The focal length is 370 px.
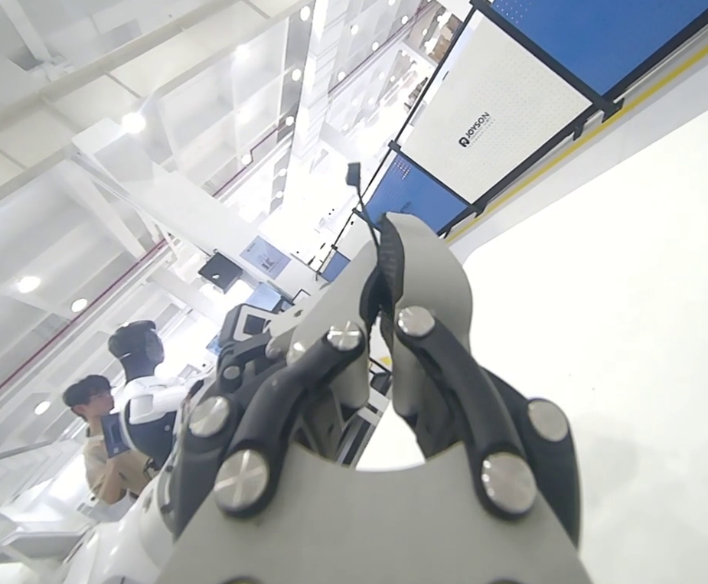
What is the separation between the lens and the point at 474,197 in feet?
9.99

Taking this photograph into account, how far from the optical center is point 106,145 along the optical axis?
18.745 feet

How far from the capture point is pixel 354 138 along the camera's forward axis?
9.46m

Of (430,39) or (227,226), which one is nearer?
(227,226)

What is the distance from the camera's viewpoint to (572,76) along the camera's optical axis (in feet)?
6.14

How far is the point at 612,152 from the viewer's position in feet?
5.34

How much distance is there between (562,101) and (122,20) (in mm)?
8516

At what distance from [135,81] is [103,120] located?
1.02 meters

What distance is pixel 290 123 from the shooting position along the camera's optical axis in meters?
9.58

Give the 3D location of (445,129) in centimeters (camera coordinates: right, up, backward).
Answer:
(78.8, 136.3, -263.0)

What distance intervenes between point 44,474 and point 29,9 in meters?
8.94

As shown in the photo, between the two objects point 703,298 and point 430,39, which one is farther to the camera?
point 430,39

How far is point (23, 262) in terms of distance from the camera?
7.73 metres

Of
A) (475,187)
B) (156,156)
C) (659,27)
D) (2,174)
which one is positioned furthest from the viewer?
(156,156)

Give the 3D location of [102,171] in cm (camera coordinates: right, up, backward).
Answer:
(-401.4, 202.0, -575.5)

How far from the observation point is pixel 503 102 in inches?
86.87

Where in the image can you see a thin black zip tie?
[360, 202]

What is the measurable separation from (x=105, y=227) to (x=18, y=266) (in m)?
1.66
